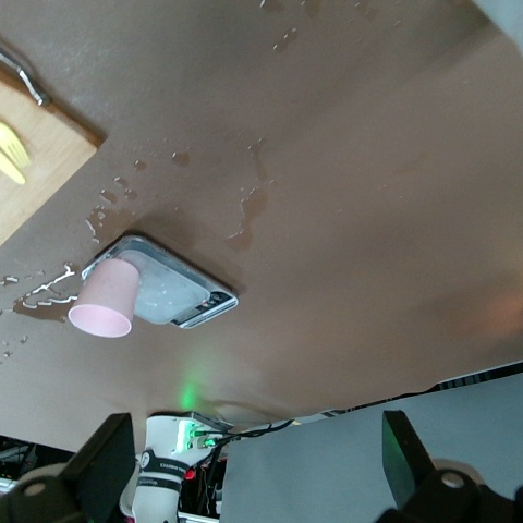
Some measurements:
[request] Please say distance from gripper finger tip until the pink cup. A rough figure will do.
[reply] 0.42 m.
